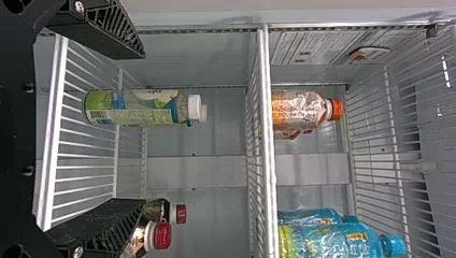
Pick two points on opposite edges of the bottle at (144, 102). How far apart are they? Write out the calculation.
True span ≈ 5.8 cm
Edge pixels: (144, 89), (144, 126)
Span in pixels = 126 - 89 = 37 px
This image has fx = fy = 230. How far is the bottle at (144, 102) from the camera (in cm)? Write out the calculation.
Depth = focal length · true span / span in pixels = 230 · 5.8 / 37 = 36.1 cm
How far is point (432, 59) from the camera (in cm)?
44.2
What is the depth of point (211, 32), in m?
0.38
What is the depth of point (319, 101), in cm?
36.4
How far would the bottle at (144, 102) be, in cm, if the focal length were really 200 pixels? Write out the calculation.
Depth = focal length · true span / span in pixels = 200 · 5.8 / 37 = 31.4 cm
